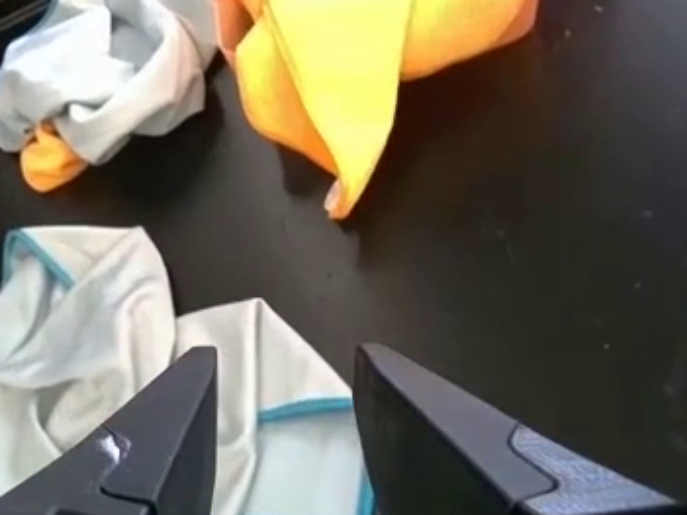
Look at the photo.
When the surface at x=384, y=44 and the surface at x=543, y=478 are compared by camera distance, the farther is the surface at x=384, y=44.
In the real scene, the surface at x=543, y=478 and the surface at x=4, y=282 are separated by 396 millimeters, point to point.
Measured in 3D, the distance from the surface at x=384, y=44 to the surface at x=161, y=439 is 305 millimeters.
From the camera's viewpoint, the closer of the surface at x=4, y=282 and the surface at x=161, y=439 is the surface at x=161, y=439.
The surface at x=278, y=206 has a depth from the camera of 379 millimeters.
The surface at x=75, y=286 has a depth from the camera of 354 millimeters.
